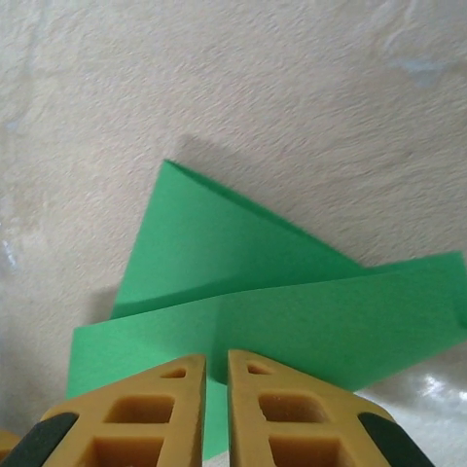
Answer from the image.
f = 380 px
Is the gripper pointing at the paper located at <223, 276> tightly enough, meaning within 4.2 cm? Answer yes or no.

yes

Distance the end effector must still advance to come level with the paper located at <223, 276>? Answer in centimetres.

1.0 cm ahead.

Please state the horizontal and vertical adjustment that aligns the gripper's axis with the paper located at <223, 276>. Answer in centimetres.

You'd move 0.1 cm right and 2.1 cm up.

